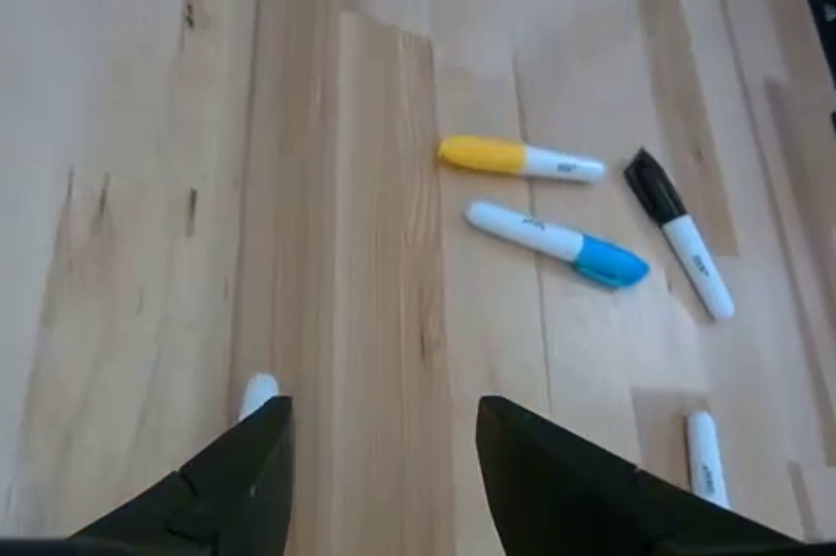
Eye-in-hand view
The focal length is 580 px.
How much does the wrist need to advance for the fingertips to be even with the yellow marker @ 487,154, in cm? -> 14.7 centimetres
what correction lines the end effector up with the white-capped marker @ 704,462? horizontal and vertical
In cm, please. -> 13.6 centimetres to the right, then 7.4 centimetres down
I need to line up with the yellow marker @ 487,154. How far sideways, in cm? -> 4.9 centimetres to the right
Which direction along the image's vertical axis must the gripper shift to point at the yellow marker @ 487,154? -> up
